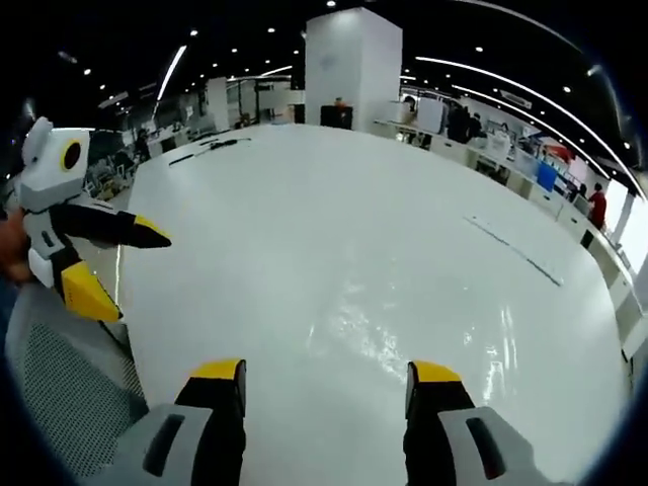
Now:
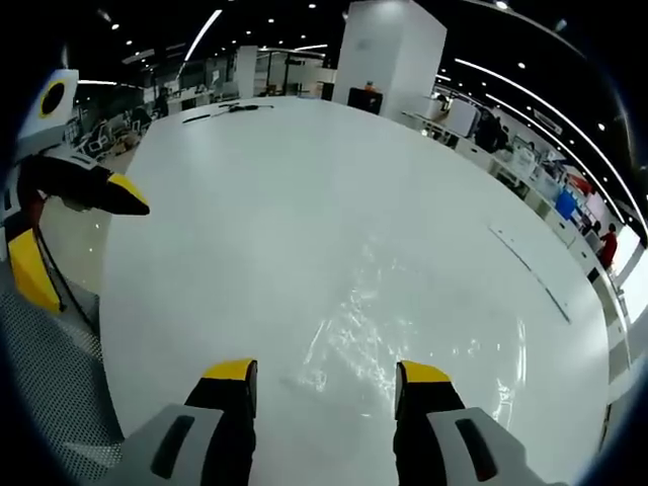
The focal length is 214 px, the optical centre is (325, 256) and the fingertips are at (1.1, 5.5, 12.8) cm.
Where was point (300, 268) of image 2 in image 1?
[296, 282]
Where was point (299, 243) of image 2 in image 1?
[292, 259]
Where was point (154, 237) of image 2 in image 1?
[167, 269]
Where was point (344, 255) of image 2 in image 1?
[334, 265]
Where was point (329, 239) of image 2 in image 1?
[318, 253]
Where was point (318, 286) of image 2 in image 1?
[314, 295]
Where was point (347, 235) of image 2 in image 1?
[334, 247]
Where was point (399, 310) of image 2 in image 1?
[389, 308]
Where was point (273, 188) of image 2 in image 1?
[264, 213]
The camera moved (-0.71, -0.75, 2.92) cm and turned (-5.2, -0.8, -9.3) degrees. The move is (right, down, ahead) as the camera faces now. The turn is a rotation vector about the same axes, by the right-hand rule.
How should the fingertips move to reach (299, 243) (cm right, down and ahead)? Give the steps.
Match in image 1: (292, 259)
Lens distortion: small
Corrected for the turn = (292, 259) rotated by (5.2, 0.8, 9.3) degrees = (296, 234)
Disparity in y = 234 - 243 = -9 px, too small to triangulate
Depth: about 22.2 cm
Right of the camera = (x - centre x) * depth / focal length = (299 - 325) * 22.2 / 214 = -2.7 cm
Down from the camera = (y - centre y) * depth / focal length = (243 - 256) * 22.2 / 214 = -1.3 cm
From the fingertips = (right, down, depth) - fingertips = (-2.7, -1.3, 22.2) - (1.1, 5.5, 12.8) = (-3.8, -6.8, 9.4) cm
Between the fingers? no
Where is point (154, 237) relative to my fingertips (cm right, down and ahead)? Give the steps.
Match in image 1: (167, 269)
Lens distortion: too large to triangulate
Depth: about 19.6 cm
Right of the camera: about -20.6 cm
Down from the camera: about -2.3 cm
From the fingertips = (right, down, depth) - fingertips = (-20.6, -2.3, 19.6) - (1.1, 5.5, 12.8) = (-21.7, -7.8, 6.8) cm
Between the fingers? no
